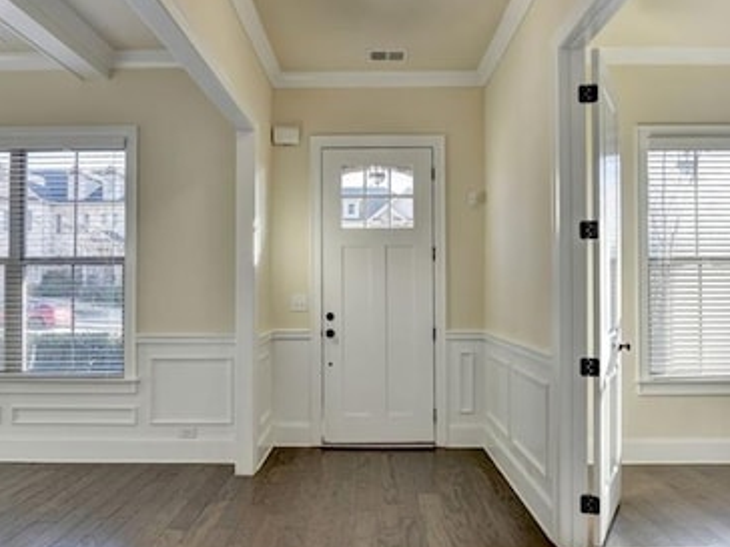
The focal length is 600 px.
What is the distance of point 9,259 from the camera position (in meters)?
4.42

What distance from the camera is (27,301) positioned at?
4411mm

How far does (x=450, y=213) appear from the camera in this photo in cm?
465

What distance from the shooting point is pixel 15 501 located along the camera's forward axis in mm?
3486

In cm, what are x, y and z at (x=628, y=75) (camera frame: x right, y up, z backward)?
(185, 139, -417)

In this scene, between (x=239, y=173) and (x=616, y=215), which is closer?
(x=616, y=215)

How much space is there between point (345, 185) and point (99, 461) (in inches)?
107

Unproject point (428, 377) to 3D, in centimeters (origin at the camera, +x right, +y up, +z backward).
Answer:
(49, -81, -458)

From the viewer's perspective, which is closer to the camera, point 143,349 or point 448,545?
point 448,545

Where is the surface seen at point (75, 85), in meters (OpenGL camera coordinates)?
(-2.13, 1.38, -4.50)

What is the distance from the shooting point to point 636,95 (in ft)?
13.6

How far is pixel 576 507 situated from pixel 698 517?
3.00 ft

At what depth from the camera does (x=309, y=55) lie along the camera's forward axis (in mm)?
4326

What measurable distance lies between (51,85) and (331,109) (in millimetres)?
2062

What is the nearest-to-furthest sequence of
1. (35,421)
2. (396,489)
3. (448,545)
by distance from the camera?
(448,545)
(396,489)
(35,421)

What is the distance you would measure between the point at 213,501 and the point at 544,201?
2507 millimetres

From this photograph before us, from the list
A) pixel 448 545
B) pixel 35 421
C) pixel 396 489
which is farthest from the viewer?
pixel 35 421

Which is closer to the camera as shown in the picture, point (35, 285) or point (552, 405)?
point (552, 405)

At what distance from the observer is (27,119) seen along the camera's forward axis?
448cm

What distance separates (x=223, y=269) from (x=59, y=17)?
1.86m

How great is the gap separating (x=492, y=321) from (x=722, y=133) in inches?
80.8

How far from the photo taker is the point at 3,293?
4413 mm

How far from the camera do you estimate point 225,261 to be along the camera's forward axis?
443cm
